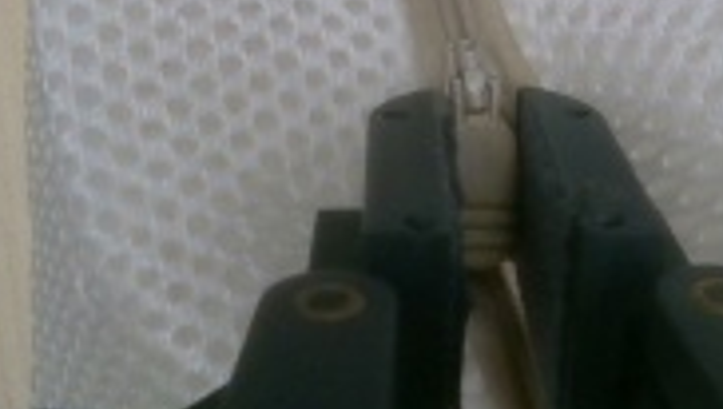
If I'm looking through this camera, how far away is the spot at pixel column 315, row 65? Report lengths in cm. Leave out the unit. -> 9.9
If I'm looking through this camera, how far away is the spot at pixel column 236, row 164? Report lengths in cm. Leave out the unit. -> 9.7
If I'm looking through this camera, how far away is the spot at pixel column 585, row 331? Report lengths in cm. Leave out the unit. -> 7.3
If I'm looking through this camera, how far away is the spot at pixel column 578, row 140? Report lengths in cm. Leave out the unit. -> 8.4
